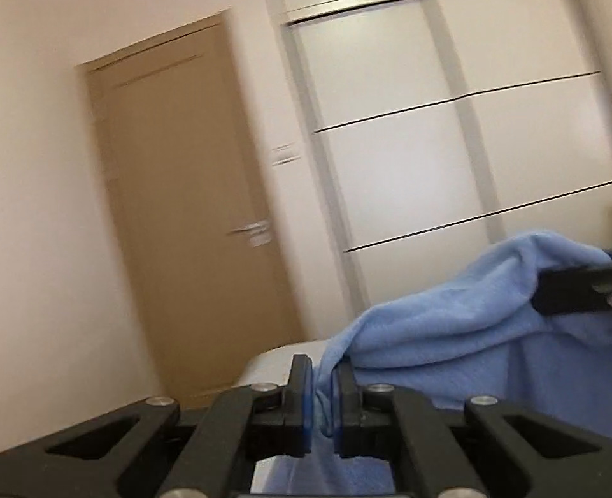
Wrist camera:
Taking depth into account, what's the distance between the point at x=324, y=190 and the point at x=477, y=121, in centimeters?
100.3 centimeters
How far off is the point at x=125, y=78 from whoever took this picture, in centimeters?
Looks like 291.4 centimeters.
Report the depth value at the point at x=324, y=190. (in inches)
The camera is 112.4 inches from the point at x=324, y=190.
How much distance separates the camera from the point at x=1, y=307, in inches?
Looks like 64.7 inches.
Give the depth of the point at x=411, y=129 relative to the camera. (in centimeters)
I'd say 273.1 centimeters.
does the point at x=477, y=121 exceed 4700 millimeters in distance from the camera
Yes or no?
No
